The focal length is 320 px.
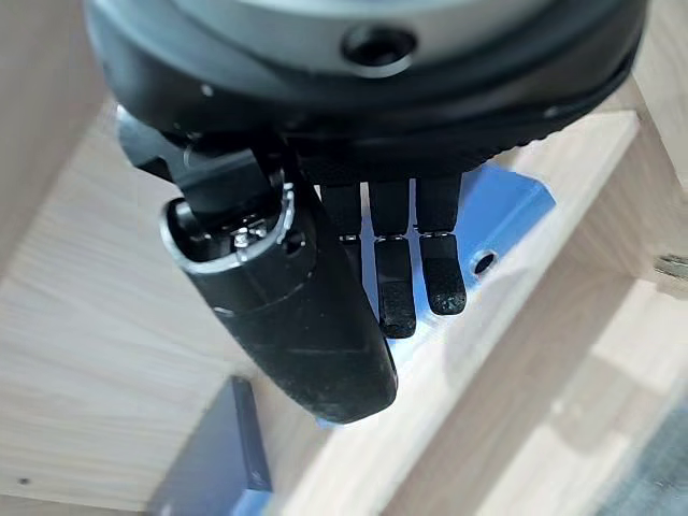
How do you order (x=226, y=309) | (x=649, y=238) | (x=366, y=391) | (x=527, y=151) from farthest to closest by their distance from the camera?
(x=649, y=238), (x=527, y=151), (x=366, y=391), (x=226, y=309)

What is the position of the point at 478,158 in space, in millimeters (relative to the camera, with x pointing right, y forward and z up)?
(33, 79, 27)

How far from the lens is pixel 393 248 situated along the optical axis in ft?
0.50

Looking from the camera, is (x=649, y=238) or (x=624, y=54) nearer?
(x=624, y=54)

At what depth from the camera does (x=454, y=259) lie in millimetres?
150

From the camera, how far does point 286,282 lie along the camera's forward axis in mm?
62

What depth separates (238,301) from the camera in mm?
62

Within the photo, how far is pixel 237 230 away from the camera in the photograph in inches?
2.40

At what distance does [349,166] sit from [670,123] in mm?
282

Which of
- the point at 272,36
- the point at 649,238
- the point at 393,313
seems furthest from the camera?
the point at 649,238

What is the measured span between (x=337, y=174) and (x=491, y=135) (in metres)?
0.04

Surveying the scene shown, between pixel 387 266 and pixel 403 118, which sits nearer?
pixel 403 118

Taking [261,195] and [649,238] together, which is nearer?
[261,195]

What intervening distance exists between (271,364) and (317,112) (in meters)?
0.05

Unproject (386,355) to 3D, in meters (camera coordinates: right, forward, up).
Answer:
(0.011, 0.085, -0.023)

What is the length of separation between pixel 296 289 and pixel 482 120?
0.04 meters

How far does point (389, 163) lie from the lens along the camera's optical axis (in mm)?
74

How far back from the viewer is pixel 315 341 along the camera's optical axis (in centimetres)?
7.2

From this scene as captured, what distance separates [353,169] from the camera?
0.08 metres

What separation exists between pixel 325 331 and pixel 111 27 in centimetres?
6.0

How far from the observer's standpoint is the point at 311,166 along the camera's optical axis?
0.235ft

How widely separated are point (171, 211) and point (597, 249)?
564mm

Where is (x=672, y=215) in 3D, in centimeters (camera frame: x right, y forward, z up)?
(31.3, 30.8, 5.1)
